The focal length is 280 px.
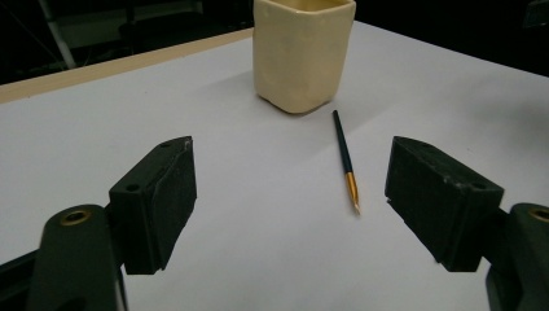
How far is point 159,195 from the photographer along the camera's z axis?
75 millimetres

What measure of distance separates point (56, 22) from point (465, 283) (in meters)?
1.685

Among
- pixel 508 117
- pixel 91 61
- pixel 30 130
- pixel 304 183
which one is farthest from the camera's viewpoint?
pixel 91 61

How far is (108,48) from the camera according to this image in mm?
1477

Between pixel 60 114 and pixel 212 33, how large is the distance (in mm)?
965

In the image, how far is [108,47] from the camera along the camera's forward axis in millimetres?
1481

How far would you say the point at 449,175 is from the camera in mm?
74

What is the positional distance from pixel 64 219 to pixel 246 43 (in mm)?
468

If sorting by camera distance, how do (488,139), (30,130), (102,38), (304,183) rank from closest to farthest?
(304,183) → (30,130) → (488,139) → (102,38)

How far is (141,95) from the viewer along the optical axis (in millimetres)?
334

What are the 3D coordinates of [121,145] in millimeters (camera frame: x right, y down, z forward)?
(-143, -9, 262)

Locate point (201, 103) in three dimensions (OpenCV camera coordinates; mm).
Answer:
(-85, -61, 330)

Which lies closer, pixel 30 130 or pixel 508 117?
pixel 30 130

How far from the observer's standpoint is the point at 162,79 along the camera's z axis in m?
0.369

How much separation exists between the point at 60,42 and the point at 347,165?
62.19 inches

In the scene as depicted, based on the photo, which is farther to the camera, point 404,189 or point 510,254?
point 404,189

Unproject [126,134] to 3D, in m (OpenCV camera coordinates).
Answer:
(-0.146, -0.021, 0.276)

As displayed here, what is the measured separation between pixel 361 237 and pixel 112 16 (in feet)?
5.304

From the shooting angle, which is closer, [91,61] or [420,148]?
[420,148]

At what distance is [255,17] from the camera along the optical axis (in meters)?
0.278

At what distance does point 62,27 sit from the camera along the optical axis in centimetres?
131.5

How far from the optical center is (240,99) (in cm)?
34.3

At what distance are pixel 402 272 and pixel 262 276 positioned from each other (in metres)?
0.093
